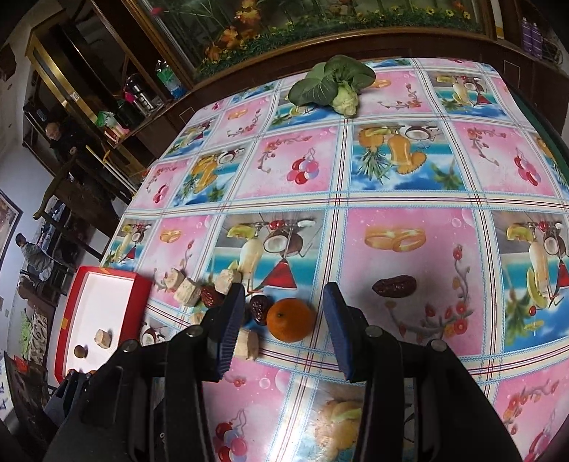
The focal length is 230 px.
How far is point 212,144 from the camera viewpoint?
402 mm

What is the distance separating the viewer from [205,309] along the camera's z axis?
0.21 metres

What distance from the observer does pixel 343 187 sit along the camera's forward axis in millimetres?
220

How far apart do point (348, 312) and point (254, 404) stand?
4.93 inches

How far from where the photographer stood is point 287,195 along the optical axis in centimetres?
24.4

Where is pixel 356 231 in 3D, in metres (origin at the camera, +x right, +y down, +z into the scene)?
(0.062, 0.001, 0.189)

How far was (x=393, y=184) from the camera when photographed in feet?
0.65

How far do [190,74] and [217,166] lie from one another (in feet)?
4.09

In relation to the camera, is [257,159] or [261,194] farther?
[257,159]

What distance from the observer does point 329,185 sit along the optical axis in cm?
22.8

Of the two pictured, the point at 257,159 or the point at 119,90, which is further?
the point at 119,90

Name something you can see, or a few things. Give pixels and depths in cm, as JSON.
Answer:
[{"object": "lone date", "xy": [394, 286], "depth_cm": 14.8}, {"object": "fruit-print cloth", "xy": [413, 182], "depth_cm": 19.1}]

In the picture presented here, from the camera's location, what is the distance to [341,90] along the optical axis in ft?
0.86

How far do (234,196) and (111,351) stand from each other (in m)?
0.29

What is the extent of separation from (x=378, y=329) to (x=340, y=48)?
3.810ft

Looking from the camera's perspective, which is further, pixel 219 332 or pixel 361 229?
pixel 361 229

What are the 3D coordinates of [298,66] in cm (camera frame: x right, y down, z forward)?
(7.3, -82.7, 91.0)

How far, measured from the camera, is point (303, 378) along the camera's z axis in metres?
0.14
